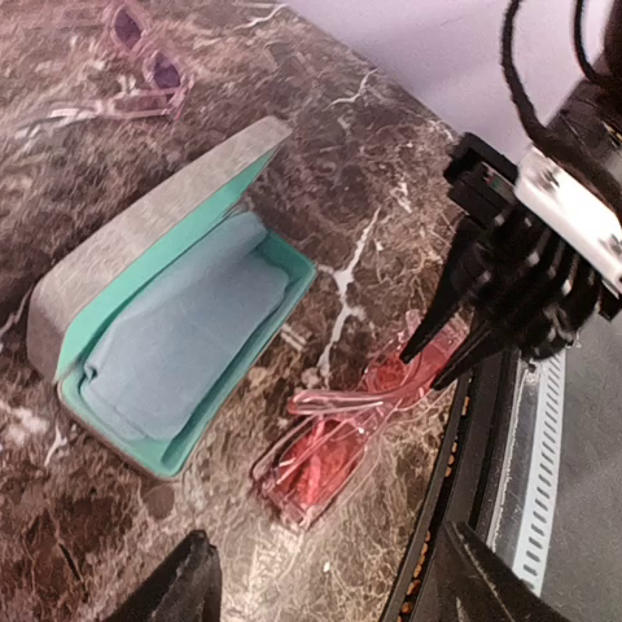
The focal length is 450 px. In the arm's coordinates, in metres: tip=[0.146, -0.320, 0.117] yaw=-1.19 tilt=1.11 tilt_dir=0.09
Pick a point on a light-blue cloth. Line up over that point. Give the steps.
Light-blue cloth: pixel (167, 349)
Spot straight below the gripper: (202, 561)
Error right in the image: about -0.030 m
Error up in the image: about 0.098 m
Image right, in the arm's axes = (cos(yaw), sin(yaw)) = (cos(-1.19), sin(-1.19)) = (0.372, -0.928)
Image up, in the arm's axes = (-sin(yaw), cos(yaw)) = (0.928, 0.372)
Move = error right * image right + error up * image up = -0.030 * (0.372, -0.928) + 0.098 * (0.928, 0.372) = (0.080, 0.064) m
Goal = tip + move = (0.146, -0.320) + (0.080, 0.064) = (0.226, -0.256) m
Distance to move = sqrt(0.080^2 + 0.064^2) = 0.102 m
Lined up already (within 0.02 m)? 0.102 >= 0.02, so no
